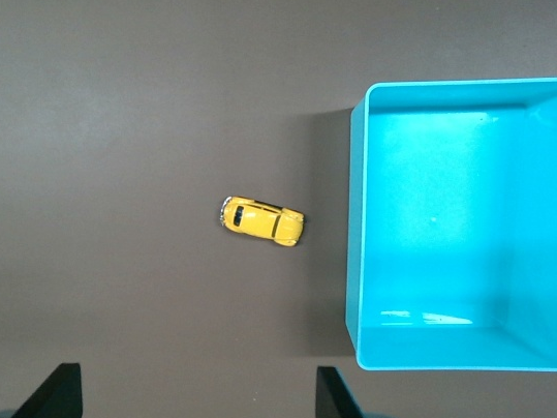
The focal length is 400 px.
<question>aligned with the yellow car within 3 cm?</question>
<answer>no</answer>
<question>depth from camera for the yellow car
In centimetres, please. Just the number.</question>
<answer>51.1</answer>
